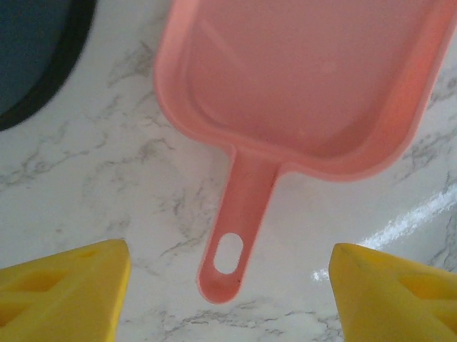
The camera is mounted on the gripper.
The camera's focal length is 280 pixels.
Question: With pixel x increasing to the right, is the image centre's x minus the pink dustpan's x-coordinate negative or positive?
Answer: negative

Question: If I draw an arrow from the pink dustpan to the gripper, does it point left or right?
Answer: left

